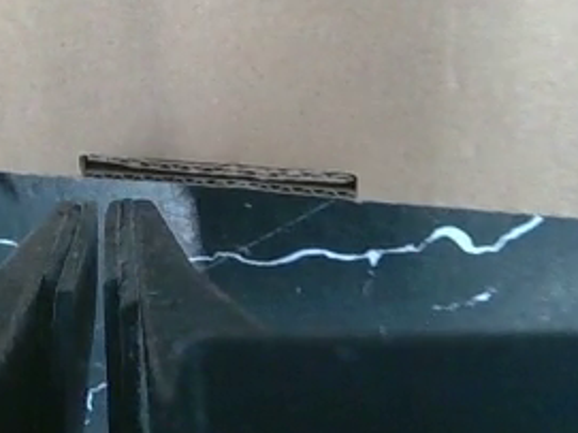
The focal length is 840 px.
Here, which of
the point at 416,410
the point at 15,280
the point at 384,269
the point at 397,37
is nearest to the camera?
the point at 416,410

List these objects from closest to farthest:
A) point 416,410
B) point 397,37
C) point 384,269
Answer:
point 416,410 < point 397,37 < point 384,269

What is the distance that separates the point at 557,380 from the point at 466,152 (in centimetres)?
10.8

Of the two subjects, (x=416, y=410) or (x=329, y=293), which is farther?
(x=329, y=293)

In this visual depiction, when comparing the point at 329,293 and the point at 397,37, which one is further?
the point at 329,293

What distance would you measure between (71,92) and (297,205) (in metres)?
0.06

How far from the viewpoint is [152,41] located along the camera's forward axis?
0.14m

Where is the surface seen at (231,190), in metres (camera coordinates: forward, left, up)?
(0.182, 0.013, 0.006)

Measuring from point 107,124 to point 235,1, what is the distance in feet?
0.10

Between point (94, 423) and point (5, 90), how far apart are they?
0.295 ft

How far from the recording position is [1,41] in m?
0.15

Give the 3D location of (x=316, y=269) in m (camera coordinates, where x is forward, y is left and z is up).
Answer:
(0.184, -0.005, -0.011)

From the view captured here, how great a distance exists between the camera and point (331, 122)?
143 millimetres

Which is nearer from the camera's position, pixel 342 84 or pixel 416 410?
pixel 416 410

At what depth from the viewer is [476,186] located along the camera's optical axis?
14.3 centimetres

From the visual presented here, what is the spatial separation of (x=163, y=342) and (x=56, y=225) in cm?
5.2

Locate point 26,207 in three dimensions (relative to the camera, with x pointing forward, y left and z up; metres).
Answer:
(0.189, 0.061, 0.002)

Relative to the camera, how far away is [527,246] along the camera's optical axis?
0.18 metres

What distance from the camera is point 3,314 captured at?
0.291 feet

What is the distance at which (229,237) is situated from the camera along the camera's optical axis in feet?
0.61

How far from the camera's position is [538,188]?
142 mm

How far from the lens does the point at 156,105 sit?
0.477 feet
